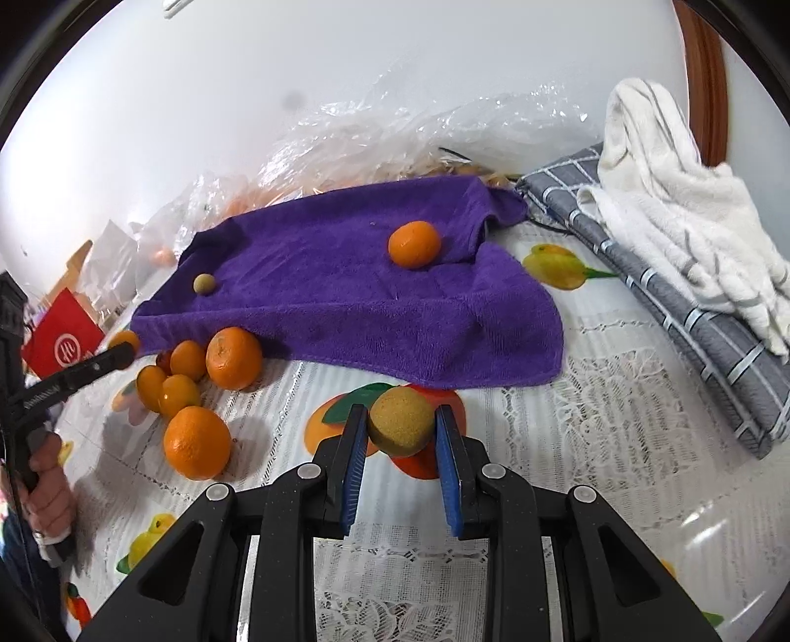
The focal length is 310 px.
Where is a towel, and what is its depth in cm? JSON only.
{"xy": [305, 272], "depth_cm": 25.6}
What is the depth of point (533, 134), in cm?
25.0
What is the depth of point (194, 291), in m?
0.289
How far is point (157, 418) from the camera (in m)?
0.176
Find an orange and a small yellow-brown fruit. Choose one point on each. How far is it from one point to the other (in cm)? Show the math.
Orange: pixel (196, 444), depth ≈ 12.1 cm
Small yellow-brown fruit: pixel (401, 422), depth ≈ 10.6 cm
Difference in the image plane ≈ 10.5 cm
Depth difference = 12.1 − 10.6 = 1.5 cm
Total distance = √(difference in the image plane² + depth difference²) = √(10.5² + 1.5²) = 10.6 cm
